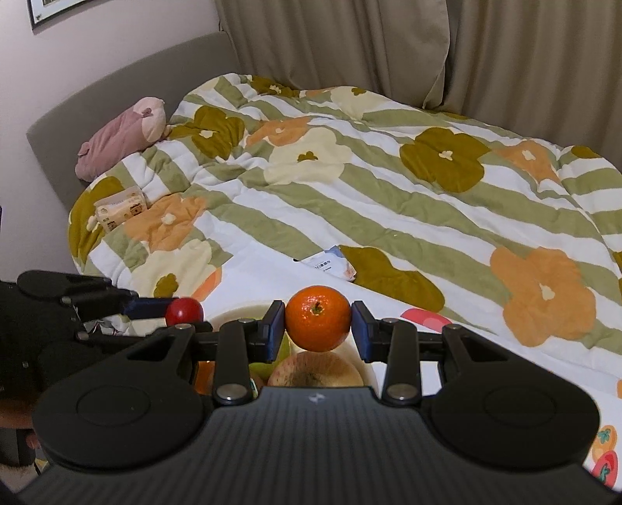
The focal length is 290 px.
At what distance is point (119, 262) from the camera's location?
0.626m

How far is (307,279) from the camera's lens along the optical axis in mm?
335

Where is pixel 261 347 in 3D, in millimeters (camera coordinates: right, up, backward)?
(-19, -37, -94)

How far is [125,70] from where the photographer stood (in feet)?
2.697

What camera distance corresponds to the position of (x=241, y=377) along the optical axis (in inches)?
2.55

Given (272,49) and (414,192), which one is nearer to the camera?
(414,192)

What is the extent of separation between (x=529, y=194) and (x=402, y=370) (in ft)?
2.377

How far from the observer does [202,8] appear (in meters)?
1.052

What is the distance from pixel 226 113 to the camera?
39.43 inches

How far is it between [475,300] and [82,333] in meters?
0.546

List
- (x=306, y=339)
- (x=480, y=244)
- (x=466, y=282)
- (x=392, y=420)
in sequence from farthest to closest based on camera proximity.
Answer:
1. (x=480, y=244)
2. (x=466, y=282)
3. (x=306, y=339)
4. (x=392, y=420)

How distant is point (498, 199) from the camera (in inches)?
23.13

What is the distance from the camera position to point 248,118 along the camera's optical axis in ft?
3.290

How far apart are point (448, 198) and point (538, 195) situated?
26.6cm

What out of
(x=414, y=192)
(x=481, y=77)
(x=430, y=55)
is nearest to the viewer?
(x=414, y=192)

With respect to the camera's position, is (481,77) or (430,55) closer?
(430,55)

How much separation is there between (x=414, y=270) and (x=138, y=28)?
142.7 centimetres

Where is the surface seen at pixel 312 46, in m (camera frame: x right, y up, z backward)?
(-0.015, 0.892, -1.122)

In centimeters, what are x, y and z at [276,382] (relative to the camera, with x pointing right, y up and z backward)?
(-2.8, -10.1, -18.8)

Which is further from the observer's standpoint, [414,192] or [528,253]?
[414,192]

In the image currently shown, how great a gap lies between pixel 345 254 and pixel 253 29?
1277 mm

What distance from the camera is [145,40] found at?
89.2 centimetres
